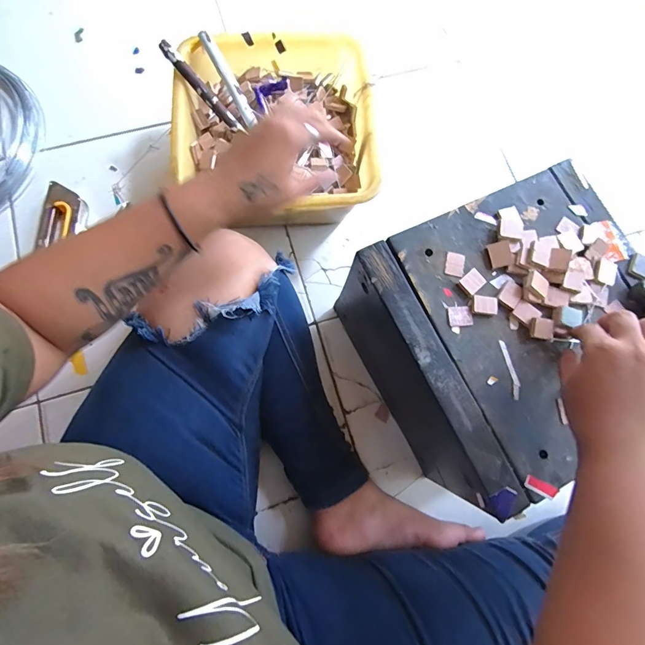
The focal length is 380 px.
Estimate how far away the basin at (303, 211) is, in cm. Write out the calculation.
Edges: (169, 136), (378, 136)
Actual size ≈ 31.0 cm
Apparent size = 378 - 169 = 209 px
Depth = focal length · actual size / apparent size = 380 · 31.0 / 209 = 56.4 cm
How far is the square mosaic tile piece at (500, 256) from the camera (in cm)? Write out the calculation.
Edges: (497, 241), (505, 267)
Actual size ≈ 2.7 cm
Apparent size = √((505 - 497)² + (267 - 241)²) = 27 px
Depth = focal length · actual size / apparent size = 380 · 2.7 / 27 = 38.0 cm
